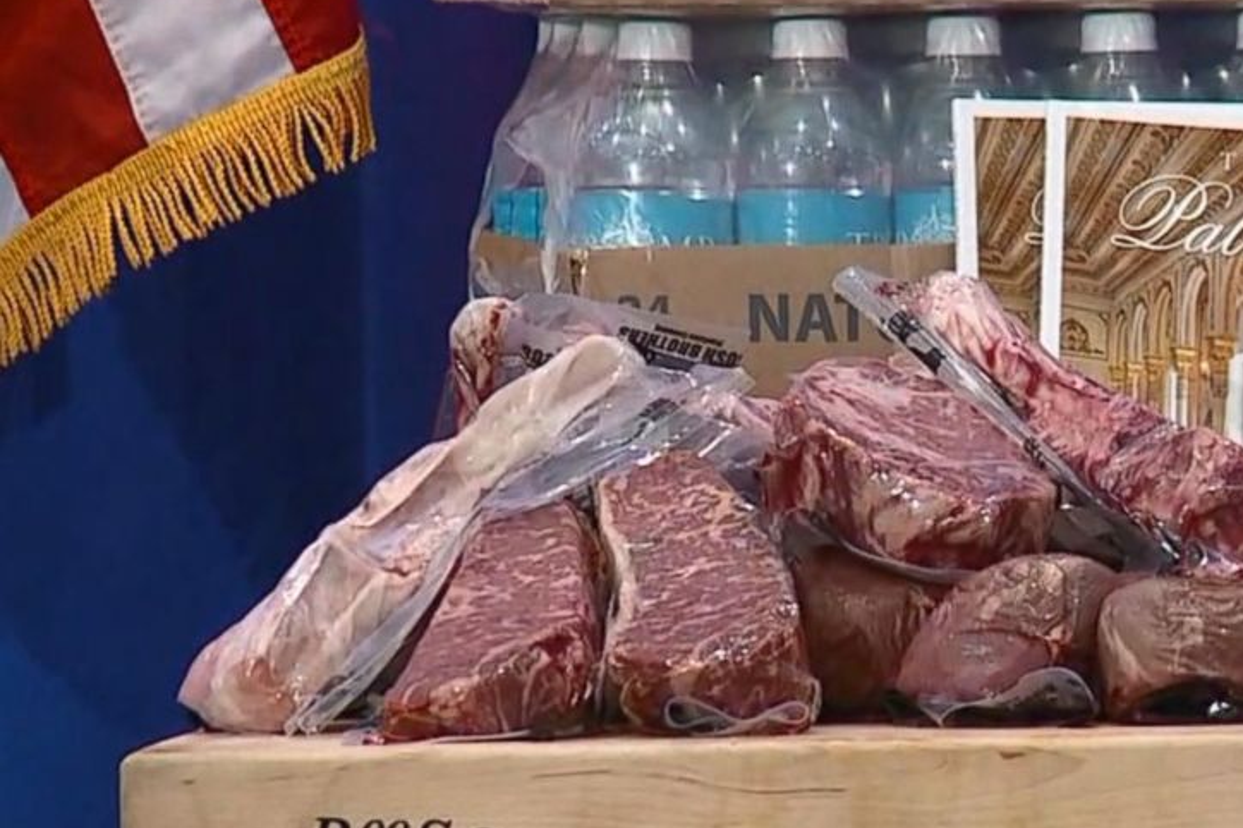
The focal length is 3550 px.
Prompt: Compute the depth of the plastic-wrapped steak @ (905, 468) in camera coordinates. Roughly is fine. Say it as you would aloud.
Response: one hundred twenty-three centimetres

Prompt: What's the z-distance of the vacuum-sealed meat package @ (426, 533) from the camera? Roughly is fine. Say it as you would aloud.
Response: one hundred twenty-seven centimetres

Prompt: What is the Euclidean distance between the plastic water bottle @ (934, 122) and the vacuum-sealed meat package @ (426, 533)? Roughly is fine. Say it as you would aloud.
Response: thirty-eight centimetres

